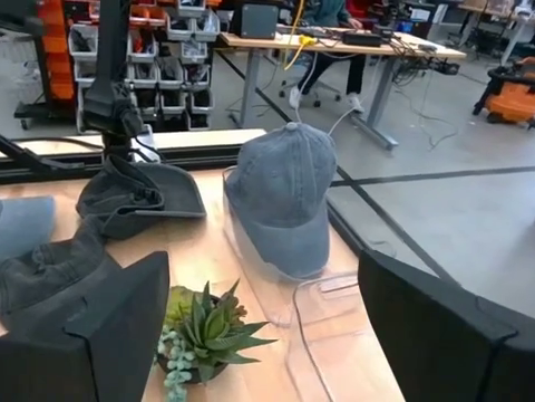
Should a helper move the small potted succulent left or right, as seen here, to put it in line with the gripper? right
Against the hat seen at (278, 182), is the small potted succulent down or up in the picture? down
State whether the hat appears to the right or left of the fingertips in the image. right
